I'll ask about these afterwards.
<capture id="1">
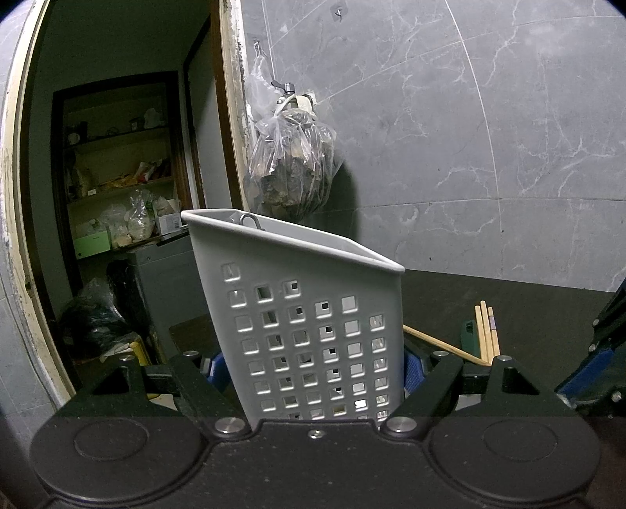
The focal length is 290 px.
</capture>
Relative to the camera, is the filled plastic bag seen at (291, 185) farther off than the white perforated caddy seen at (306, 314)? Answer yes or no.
yes
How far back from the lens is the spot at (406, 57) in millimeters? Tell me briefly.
Roughly 463 millimeters.
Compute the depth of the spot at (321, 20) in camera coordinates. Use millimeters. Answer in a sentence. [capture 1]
The camera is 582 millimeters from the spot at (321, 20).
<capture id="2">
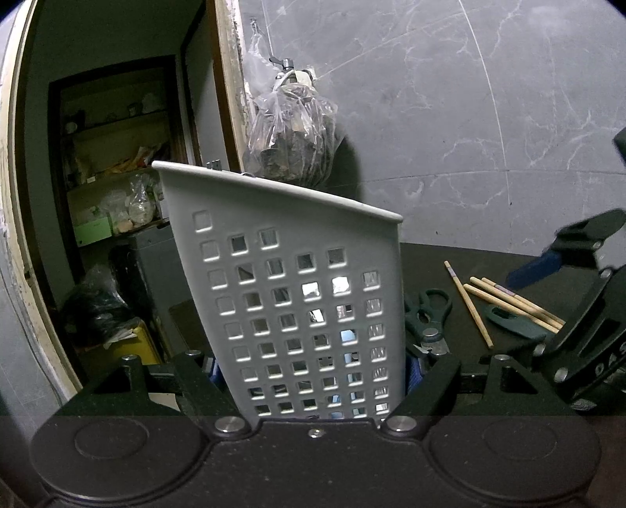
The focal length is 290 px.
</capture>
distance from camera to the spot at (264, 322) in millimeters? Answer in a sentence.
The spot at (264, 322) sits about 96 millimeters away.
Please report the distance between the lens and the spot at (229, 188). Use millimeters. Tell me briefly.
Looks like 82 millimeters.
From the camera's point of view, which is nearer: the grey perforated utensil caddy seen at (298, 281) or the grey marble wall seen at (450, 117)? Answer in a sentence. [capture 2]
The grey perforated utensil caddy is the nearer one.
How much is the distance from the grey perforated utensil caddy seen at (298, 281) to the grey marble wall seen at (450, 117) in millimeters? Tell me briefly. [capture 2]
Somewhere around 511 millimeters.
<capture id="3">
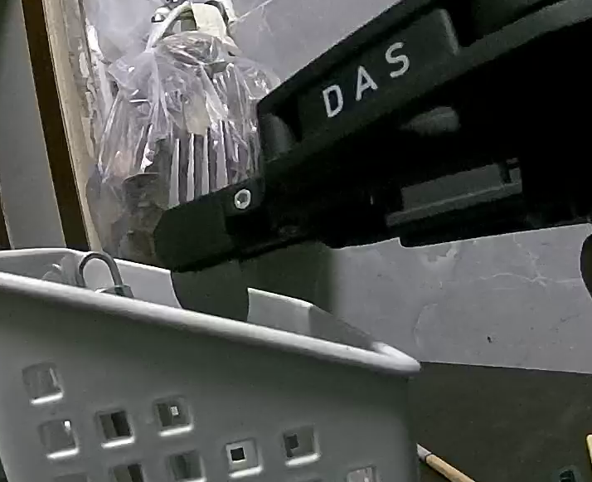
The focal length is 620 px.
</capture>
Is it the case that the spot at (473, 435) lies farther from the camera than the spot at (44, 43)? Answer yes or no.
no
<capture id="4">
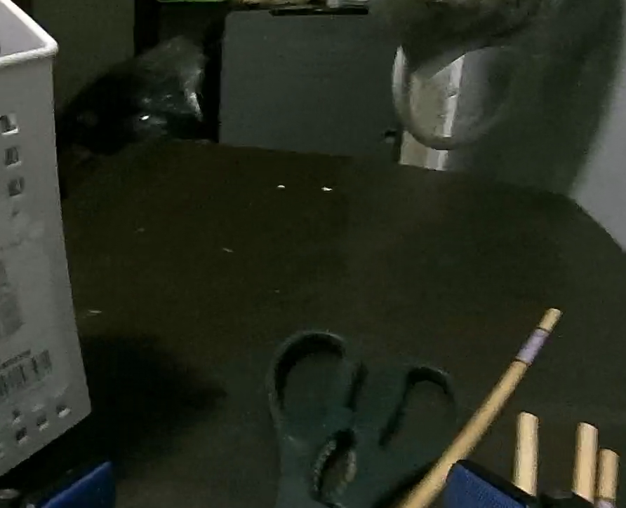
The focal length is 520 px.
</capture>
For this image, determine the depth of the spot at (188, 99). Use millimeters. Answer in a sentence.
It's about 1661 millimeters away.
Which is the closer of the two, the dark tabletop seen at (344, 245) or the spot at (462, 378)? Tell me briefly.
The spot at (462, 378), I think.
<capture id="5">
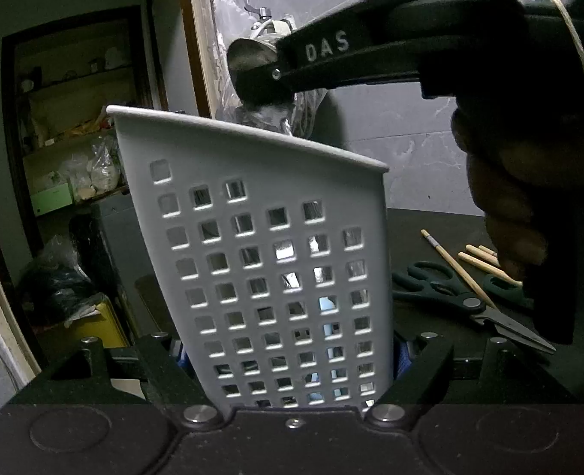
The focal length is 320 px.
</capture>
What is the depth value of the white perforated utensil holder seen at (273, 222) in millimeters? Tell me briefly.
84 millimeters from the camera.
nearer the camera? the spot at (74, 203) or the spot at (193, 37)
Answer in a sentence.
The spot at (193, 37) is closest.
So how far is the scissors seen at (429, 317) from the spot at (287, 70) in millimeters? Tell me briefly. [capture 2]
Around 689 millimeters, point to point.
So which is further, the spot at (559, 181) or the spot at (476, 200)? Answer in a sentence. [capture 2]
The farther one is the spot at (476, 200).
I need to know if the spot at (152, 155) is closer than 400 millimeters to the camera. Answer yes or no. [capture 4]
no
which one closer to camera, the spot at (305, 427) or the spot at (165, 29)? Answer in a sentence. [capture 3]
That's the spot at (305, 427).
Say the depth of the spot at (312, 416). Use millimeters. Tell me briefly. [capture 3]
Looks like 99 millimeters.
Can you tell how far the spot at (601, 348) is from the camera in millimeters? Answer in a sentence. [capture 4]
That's 275 millimeters.
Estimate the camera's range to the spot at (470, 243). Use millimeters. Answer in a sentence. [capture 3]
It's roughly 591 millimeters from the lens.
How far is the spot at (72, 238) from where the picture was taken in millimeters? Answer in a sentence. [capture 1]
It's about 1347 millimeters away.
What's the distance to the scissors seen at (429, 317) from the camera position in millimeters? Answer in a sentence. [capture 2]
It's about 291 millimeters away.
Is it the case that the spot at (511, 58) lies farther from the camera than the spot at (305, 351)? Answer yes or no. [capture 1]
yes
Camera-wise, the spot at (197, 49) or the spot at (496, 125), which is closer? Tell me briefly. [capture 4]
The spot at (496, 125).
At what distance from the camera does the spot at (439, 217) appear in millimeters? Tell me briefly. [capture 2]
Somewhere near 539 millimeters.
